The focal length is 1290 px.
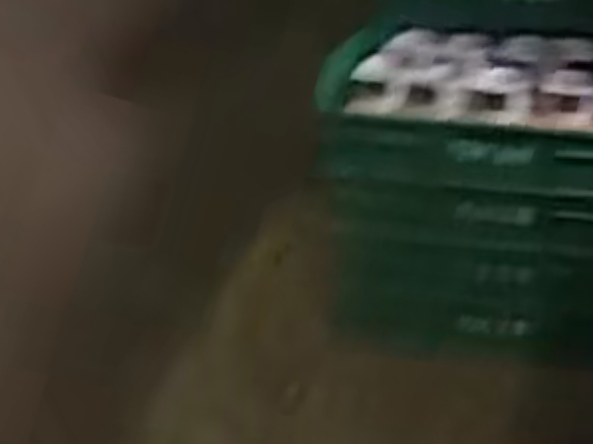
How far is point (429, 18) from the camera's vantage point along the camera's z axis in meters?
1.812

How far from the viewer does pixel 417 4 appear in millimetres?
1818

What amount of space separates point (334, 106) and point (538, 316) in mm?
413

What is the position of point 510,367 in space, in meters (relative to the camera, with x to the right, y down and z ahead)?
(0.301, 0.205, 1.790)

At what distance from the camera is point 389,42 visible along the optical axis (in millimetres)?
1807

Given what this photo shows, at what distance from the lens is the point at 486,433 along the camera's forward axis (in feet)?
5.623

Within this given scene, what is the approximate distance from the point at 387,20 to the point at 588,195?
1.291 ft

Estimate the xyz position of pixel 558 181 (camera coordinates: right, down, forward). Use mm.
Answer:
(334, -52, 1623)

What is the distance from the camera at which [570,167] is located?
161.6 centimetres

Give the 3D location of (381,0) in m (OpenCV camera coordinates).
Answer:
(0.121, -0.314, 1.828)

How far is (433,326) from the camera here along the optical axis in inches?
71.28

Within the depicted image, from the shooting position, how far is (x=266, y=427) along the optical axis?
1726 mm

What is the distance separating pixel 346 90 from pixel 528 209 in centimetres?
29.2

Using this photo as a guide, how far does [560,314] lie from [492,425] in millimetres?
190

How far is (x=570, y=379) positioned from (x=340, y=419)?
1.054ft

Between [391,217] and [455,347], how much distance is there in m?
0.240

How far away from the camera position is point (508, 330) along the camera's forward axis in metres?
1.806

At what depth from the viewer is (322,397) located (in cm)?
177.3
